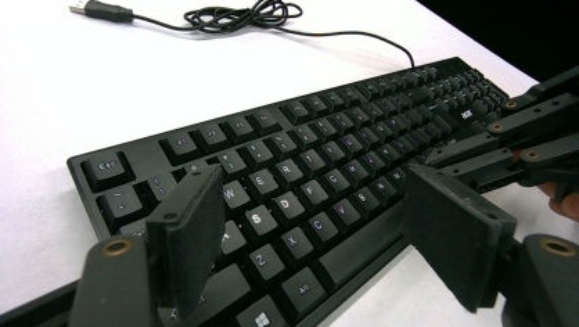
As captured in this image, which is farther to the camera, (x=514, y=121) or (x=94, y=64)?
(x=94, y=64)

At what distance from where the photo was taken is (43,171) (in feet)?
0.510

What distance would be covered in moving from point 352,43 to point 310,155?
0.231 m

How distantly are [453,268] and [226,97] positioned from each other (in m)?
0.199

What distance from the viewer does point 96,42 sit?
0.759 ft

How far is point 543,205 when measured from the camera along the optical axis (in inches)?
10.61

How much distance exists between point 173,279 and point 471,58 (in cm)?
51.8

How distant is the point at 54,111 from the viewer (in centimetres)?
18.1

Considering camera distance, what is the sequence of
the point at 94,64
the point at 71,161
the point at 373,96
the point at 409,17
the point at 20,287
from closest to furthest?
the point at 20,287
the point at 71,161
the point at 94,64
the point at 373,96
the point at 409,17

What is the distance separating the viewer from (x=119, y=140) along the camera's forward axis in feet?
0.596

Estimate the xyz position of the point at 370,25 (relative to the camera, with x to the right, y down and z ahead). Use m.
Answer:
(0.112, -0.190, 0.413)

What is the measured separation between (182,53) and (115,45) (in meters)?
0.050

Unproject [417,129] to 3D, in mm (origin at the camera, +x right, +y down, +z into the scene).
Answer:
(106, -28, 247)

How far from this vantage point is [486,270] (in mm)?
67

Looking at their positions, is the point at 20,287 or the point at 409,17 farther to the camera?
the point at 409,17

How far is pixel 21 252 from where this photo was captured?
130 mm

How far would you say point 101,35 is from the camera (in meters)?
0.238

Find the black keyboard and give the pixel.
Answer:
(308, 178)
